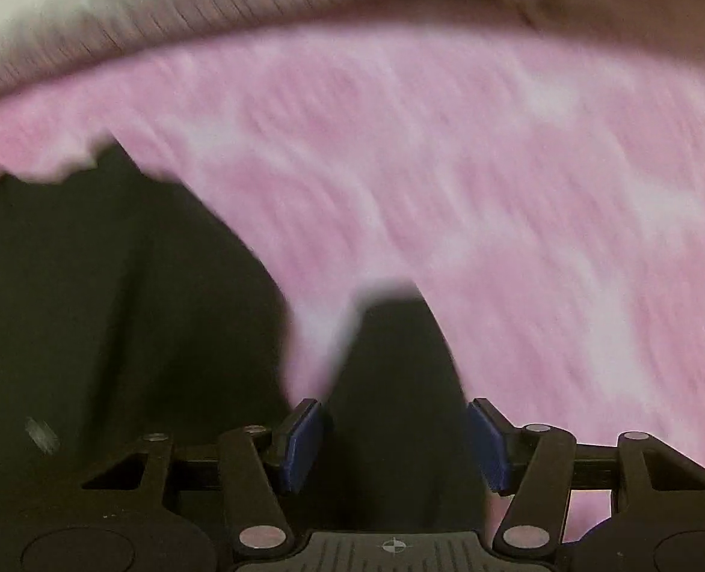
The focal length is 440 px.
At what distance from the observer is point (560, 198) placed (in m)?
0.255

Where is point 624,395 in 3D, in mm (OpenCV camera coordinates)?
(137, 54, 195)

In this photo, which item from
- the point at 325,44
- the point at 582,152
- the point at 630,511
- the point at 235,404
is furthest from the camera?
the point at 325,44

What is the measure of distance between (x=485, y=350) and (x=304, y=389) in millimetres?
90

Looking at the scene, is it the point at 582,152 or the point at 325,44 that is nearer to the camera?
the point at 582,152

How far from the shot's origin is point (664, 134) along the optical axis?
10.95 inches

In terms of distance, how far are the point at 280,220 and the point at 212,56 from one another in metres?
0.218

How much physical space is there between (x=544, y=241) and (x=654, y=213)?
0.088m

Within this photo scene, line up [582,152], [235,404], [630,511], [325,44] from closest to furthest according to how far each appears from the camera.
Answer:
[630,511]
[235,404]
[582,152]
[325,44]

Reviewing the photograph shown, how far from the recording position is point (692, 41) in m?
0.340

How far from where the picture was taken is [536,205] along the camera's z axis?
25.3 centimetres

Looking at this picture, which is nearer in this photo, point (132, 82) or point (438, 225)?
point (438, 225)

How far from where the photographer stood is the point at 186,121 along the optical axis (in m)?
0.320

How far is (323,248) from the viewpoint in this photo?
25.1 cm

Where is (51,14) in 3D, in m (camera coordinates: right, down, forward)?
(-0.331, -0.295, 0.345)

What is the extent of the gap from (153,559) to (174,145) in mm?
311

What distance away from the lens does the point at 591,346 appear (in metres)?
0.209

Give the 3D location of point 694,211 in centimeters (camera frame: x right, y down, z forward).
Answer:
(23.0, -5.4, 24.2)

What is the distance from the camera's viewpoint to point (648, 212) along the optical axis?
0.245 metres

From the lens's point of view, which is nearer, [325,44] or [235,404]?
[235,404]

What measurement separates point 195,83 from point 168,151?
0.272 feet

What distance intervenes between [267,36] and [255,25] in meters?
0.033

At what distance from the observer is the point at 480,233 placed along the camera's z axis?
24.7cm
